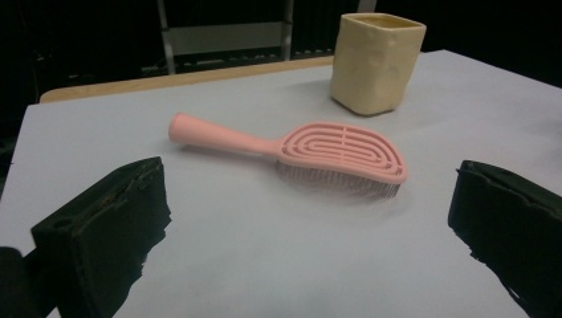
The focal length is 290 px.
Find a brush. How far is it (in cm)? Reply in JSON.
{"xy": [336, 155], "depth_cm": 24.8}
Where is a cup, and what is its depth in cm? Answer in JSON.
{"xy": [379, 36], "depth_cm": 31.6}
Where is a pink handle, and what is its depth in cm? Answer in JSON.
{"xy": [194, 131], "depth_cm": 27.3}
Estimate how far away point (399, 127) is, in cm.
36.4
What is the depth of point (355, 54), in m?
0.347
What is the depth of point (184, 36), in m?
1.626
